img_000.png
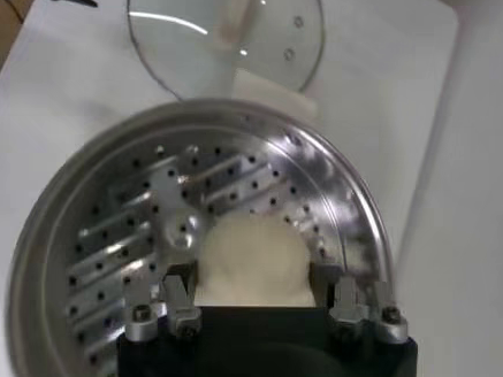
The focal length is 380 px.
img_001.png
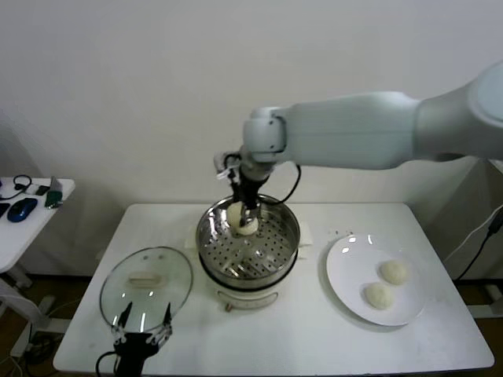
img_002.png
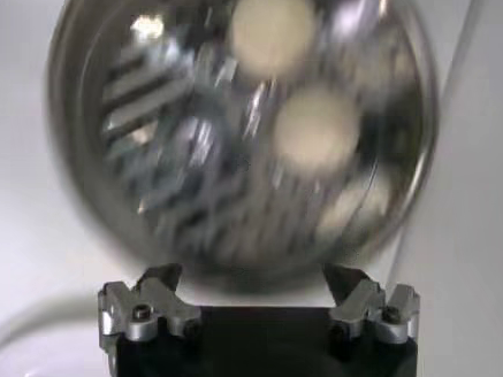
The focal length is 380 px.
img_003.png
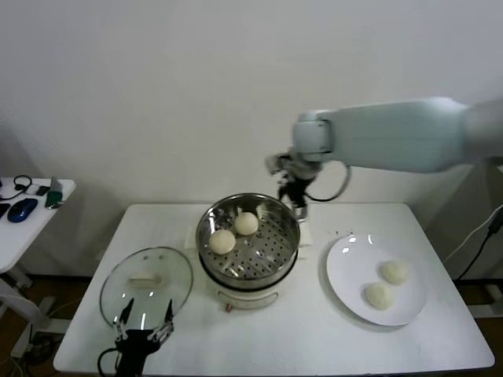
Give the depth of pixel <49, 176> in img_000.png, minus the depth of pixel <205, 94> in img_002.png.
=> 11.1 cm
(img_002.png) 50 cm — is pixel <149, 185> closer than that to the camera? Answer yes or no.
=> yes
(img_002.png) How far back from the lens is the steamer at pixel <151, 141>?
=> 32.8 cm
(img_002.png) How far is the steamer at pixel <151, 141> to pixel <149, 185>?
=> 3.9 cm
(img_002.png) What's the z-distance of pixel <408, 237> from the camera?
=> 54.4 cm
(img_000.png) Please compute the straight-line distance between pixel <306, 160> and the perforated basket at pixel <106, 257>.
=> 19.8 cm
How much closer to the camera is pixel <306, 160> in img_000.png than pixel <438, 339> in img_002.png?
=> 21.1 cm
